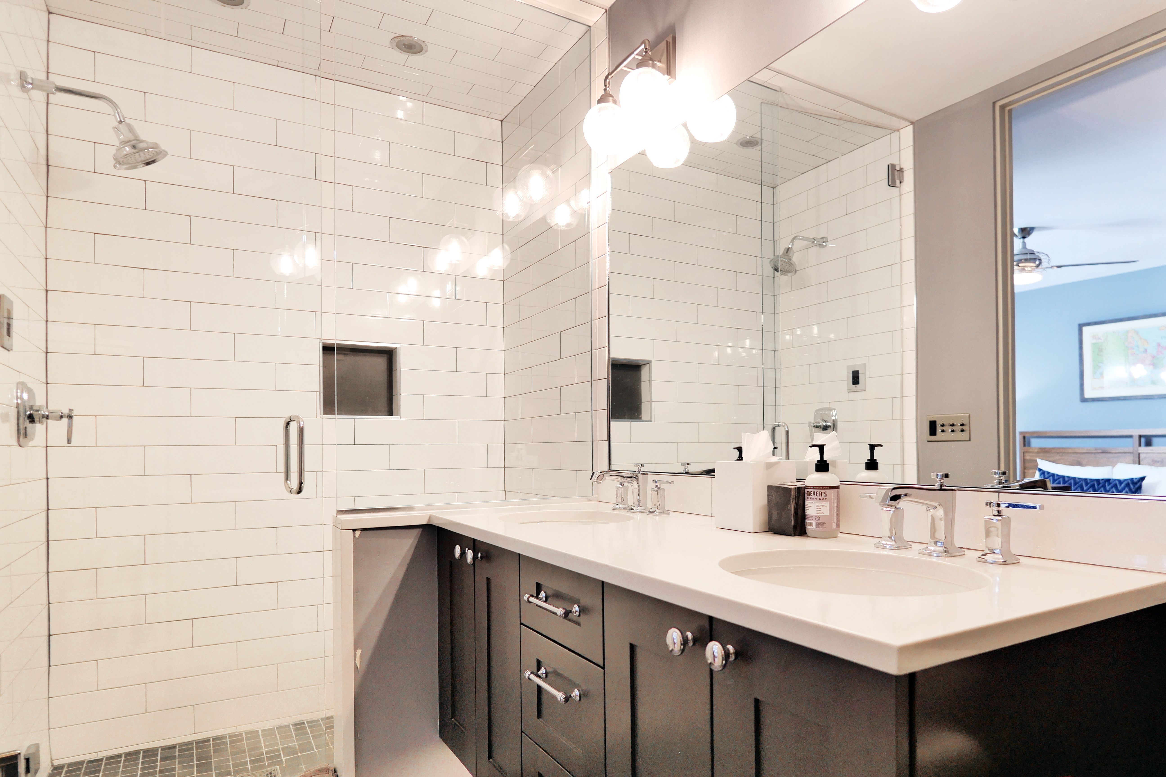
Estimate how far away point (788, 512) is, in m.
1.21
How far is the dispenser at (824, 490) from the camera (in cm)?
119.9
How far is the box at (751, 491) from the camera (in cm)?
130.8
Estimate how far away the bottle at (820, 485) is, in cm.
119.9
